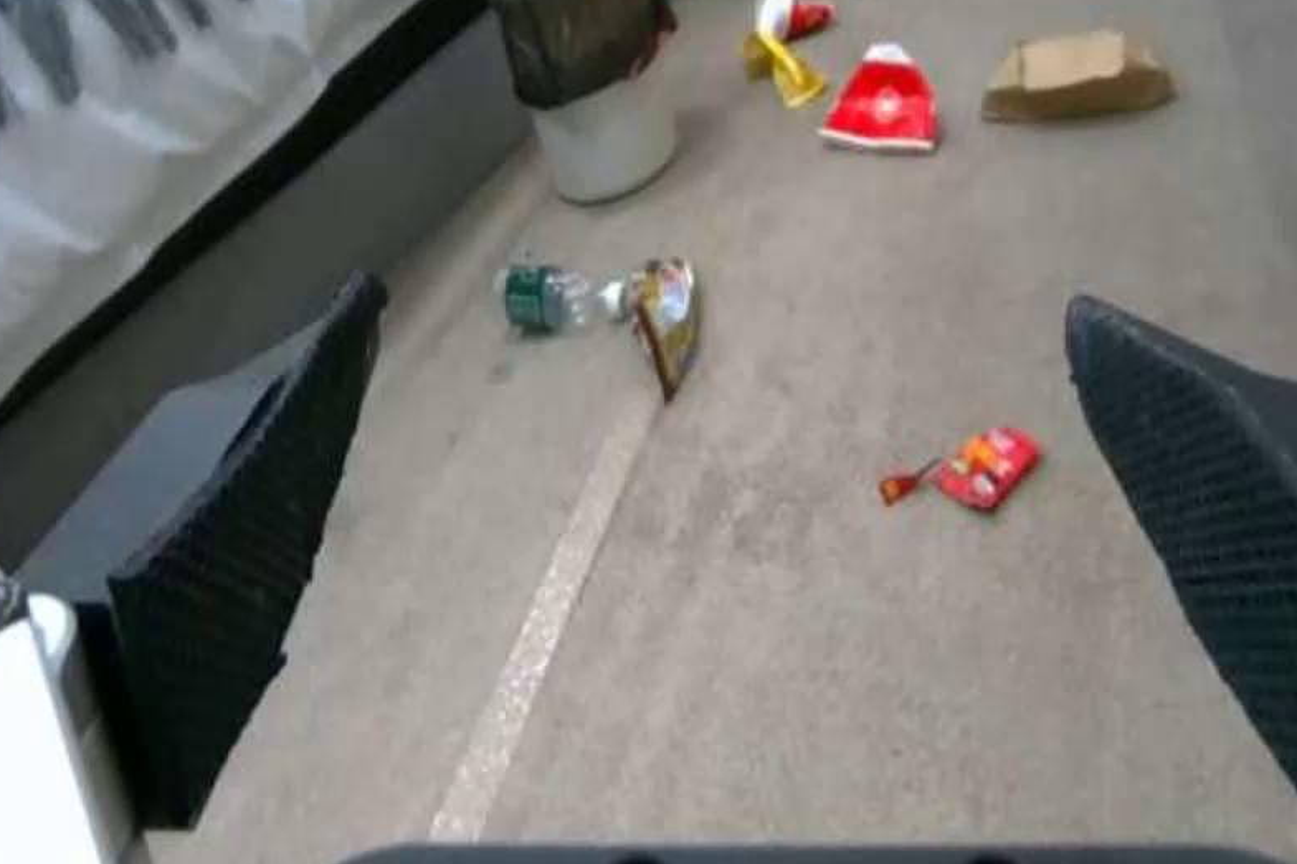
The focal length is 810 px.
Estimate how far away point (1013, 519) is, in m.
0.60
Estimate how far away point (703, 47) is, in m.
1.54
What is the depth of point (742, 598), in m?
0.62
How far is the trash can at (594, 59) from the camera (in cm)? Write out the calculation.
Real size ≈ 21.2 cm
Endpoints: (515, 83), (662, 39)
Size in pixels = √((662 - 515)² + (83 - 39)²) = 153 px
Depth = focal length × real size / size in pixels = 810 × 21.2 / 153 = 112.2 cm
